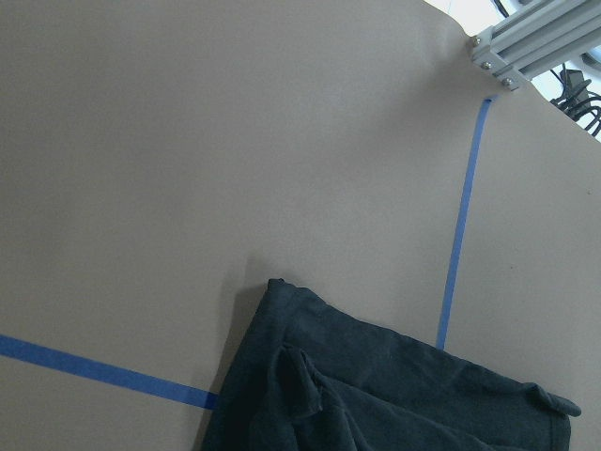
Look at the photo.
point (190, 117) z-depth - 0.304 metres
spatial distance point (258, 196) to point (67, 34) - 0.160 metres
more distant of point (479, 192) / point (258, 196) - Point (479, 192)
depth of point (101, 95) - 0.279 metres
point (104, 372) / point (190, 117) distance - 0.172 metres
